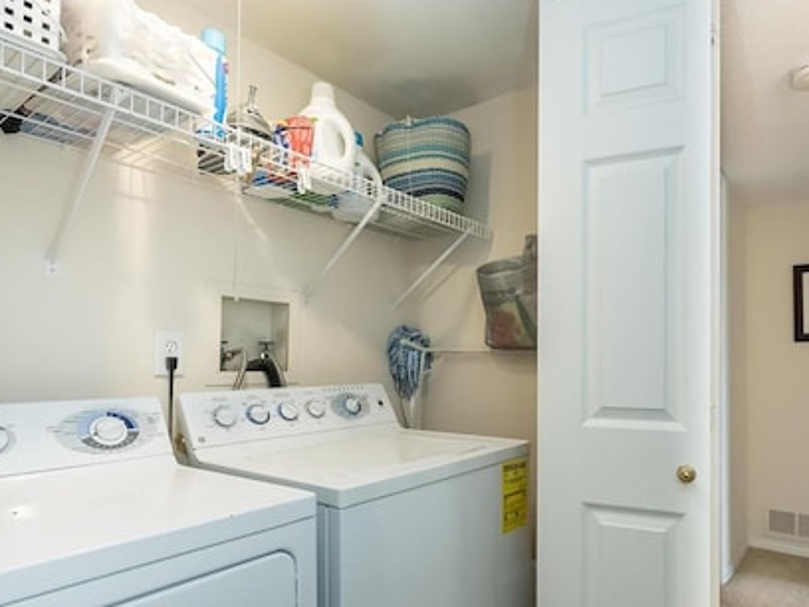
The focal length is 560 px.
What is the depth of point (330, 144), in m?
1.69
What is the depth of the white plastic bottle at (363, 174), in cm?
181.4
